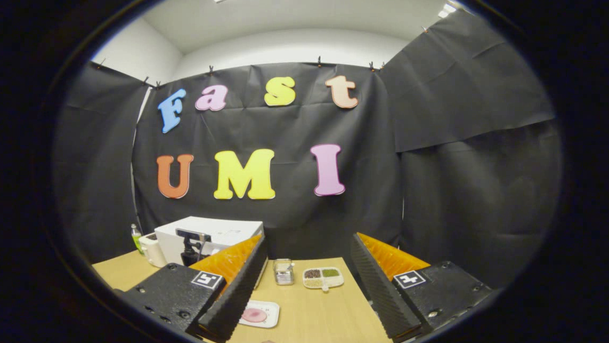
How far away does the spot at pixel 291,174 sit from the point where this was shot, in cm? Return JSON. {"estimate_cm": 93.5}
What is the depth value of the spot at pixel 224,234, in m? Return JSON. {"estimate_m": 0.576}
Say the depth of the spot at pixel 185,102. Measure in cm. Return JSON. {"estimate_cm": 93.7}
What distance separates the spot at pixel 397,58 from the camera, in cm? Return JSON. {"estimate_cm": 74.2}
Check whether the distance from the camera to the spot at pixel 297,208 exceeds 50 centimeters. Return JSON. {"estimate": true}
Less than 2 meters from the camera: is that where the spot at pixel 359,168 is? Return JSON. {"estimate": true}
